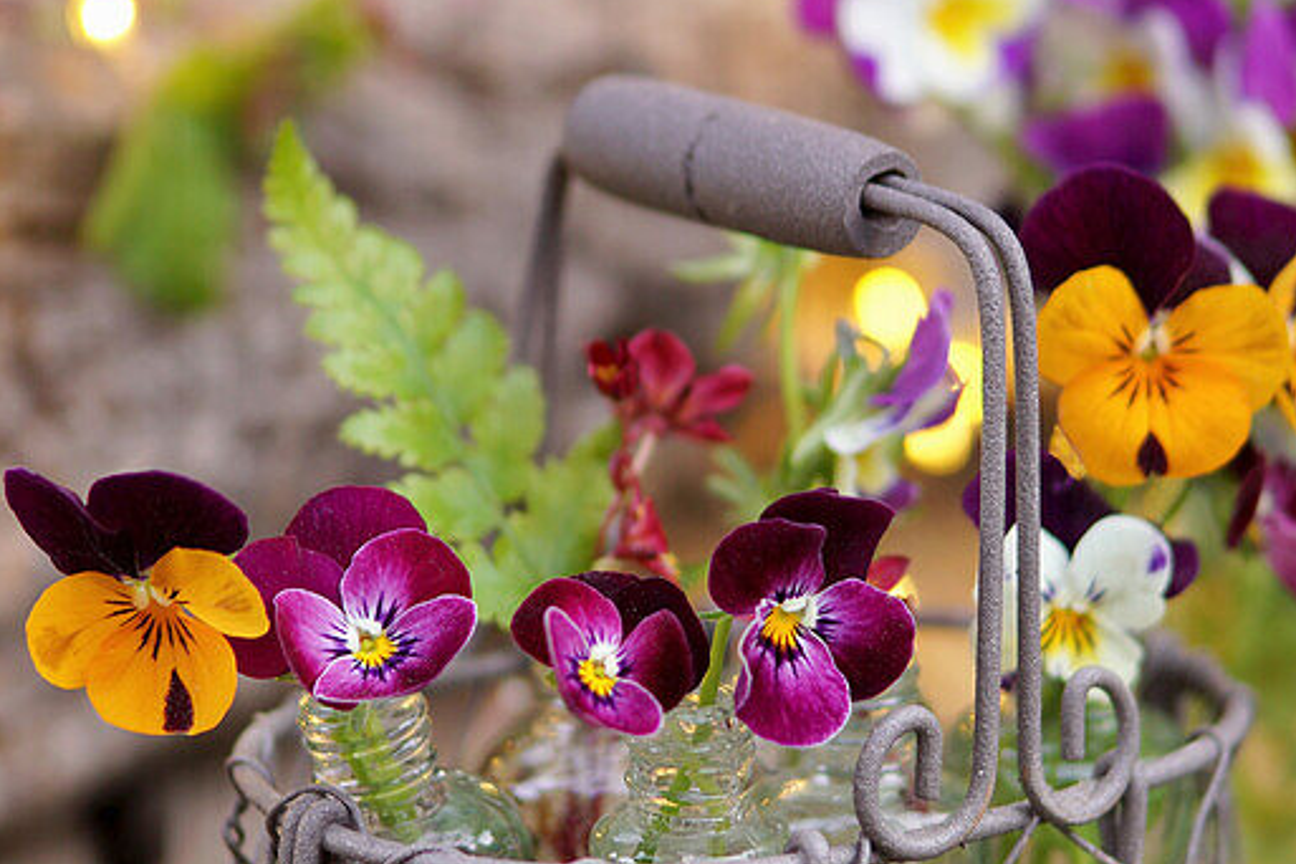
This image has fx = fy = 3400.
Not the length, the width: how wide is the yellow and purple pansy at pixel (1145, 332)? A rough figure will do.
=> Approximately 0.03 meters
